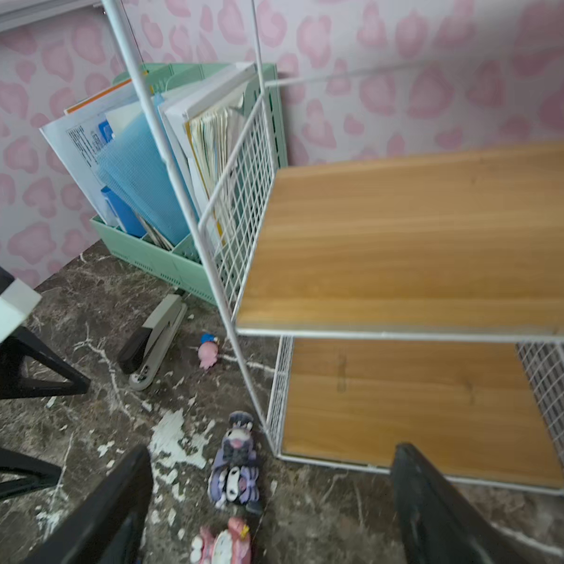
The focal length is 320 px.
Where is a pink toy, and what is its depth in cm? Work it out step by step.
Position in the image: (237, 545)
Edge pixels: (192, 540), (250, 540)
Size in the image = 250 − 192 = 58 px
True size ≈ 5.8 cm
Distance = focal length × true size ÷ size in the image = 320 × 5.8 ÷ 58 = 32.0 cm
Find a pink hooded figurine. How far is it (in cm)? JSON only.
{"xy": [209, 343], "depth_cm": 47.7}
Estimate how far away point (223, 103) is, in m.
0.433
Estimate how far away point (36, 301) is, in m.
0.223
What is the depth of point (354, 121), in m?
0.509
